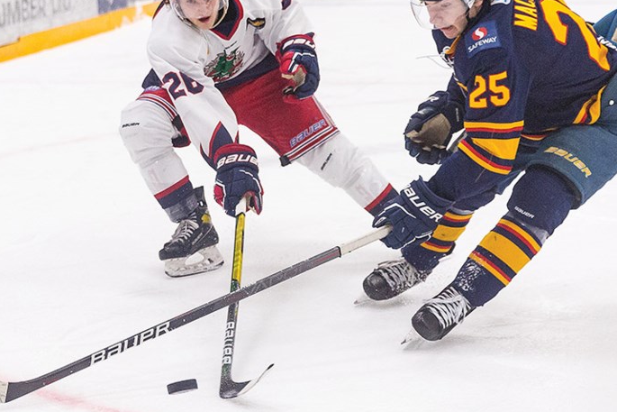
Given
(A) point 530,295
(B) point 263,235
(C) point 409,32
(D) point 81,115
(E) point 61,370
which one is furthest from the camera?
(C) point 409,32

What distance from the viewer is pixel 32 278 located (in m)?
5.27

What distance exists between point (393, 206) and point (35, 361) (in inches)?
30.6

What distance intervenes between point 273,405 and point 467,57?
2.61 ft

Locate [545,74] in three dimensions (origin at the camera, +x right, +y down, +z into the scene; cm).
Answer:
(48, -26, 434)

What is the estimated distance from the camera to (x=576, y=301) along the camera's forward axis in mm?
4836

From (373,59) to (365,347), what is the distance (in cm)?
664

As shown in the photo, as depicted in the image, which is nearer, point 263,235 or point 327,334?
point 327,334

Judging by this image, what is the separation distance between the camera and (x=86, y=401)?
3917 millimetres

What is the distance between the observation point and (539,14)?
432 cm

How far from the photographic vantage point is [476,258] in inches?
172

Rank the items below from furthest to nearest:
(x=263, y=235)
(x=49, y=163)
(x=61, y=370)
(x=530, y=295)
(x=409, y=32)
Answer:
1. (x=409, y=32)
2. (x=49, y=163)
3. (x=263, y=235)
4. (x=530, y=295)
5. (x=61, y=370)

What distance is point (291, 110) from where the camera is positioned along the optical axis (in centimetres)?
547

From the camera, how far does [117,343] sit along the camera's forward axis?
13.2ft

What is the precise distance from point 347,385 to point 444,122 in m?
0.94

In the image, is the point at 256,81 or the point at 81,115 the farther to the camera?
the point at 81,115

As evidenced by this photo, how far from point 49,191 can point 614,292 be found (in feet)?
7.80

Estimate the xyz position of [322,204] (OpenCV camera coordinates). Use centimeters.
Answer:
(4, -1, 641)

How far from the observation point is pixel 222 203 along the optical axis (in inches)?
187

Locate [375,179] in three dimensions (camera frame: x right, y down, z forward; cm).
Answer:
(17, -7, 553)

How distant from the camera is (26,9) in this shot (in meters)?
11.3

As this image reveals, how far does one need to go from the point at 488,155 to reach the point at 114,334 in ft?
3.07
